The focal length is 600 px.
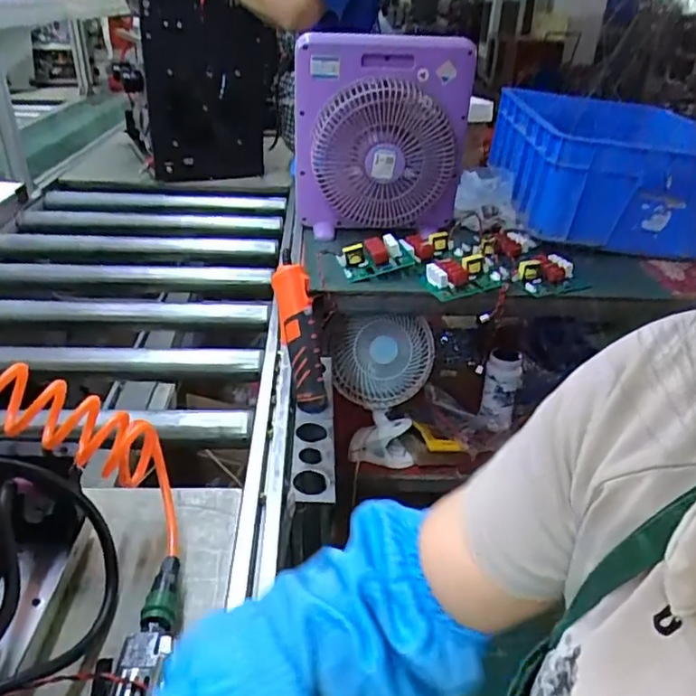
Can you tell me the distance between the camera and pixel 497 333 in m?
1.452

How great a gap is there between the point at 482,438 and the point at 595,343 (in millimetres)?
551

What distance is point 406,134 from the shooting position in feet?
3.435

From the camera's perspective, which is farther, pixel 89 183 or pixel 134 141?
pixel 134 141

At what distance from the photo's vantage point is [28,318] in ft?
3.097

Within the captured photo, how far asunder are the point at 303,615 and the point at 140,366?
60.3 cm

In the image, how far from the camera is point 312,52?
984 millimetres

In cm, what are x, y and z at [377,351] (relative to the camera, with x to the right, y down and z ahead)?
(5.4, 0.6, 111.2)

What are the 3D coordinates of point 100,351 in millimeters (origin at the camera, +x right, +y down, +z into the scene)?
(-352, 5, 855)

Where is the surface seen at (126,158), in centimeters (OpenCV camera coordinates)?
(-53.9, -46.2, 146.6)

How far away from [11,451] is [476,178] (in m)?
1.092

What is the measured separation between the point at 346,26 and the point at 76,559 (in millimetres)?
1385

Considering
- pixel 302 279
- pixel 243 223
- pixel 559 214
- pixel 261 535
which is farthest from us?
pixel 243 223

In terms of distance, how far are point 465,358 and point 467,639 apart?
1130mm

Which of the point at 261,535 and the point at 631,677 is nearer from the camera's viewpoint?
the point at 631,677

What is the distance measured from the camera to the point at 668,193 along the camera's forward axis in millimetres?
1072

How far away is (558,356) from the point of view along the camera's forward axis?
4.985 feet

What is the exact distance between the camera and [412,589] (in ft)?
1.106

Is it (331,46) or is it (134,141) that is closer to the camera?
(331,46)

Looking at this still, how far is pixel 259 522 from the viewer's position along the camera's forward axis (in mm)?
612

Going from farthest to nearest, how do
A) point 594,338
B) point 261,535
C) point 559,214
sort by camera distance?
point 594,338 > point 559,214 > point 261,535

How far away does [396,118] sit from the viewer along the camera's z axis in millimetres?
1048

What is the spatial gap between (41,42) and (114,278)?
58.59 inches
